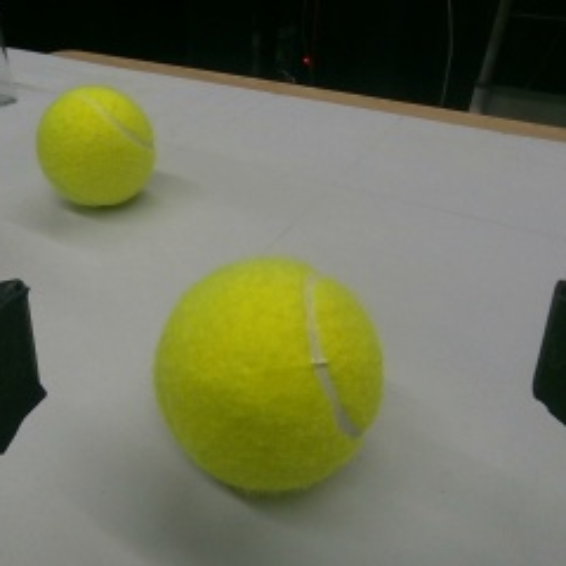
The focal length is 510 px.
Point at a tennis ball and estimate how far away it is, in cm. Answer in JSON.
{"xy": [270, 350], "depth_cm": 12.2}
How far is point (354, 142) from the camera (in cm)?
37.8
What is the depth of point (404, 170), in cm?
33.7
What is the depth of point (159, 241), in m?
0.27
